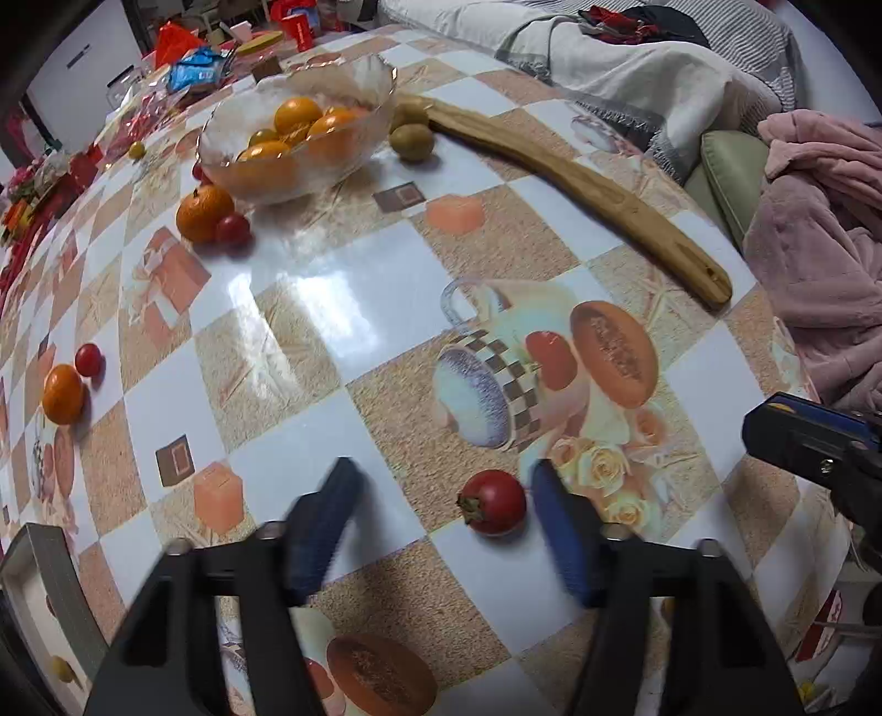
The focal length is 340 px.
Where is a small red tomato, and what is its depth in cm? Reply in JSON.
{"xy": [493, 502], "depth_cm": 10.2}
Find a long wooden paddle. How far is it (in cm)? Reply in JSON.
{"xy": [579, 187], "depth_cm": 15.4}
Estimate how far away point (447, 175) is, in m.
0.17
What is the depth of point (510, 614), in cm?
10.6
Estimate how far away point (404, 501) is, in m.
0.12
